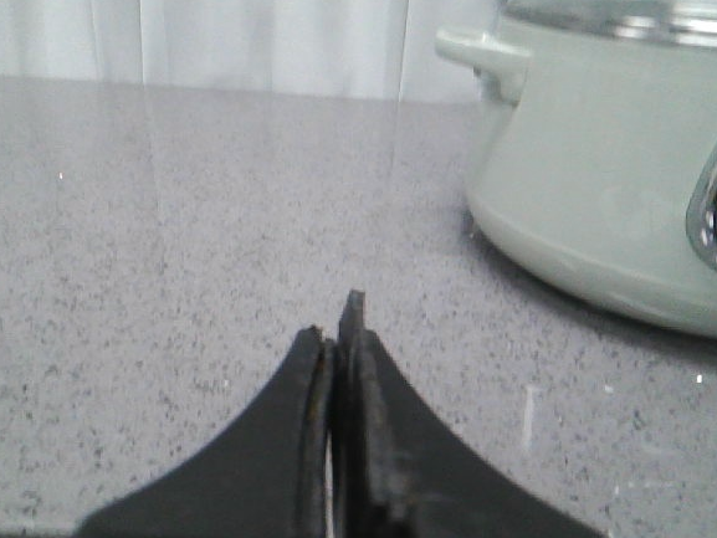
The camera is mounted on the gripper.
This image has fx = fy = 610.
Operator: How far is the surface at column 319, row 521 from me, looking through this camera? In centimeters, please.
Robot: 8.0 centimeters.
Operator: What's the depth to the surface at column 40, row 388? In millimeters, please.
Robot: 235 millimeters.
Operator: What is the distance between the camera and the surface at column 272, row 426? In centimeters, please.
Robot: 7.7 centimeters.
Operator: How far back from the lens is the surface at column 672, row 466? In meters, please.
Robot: 0.221 meters.
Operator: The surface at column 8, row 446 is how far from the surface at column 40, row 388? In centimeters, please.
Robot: 3.1 centimeters.
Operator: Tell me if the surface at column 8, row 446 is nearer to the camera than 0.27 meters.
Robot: Yes.
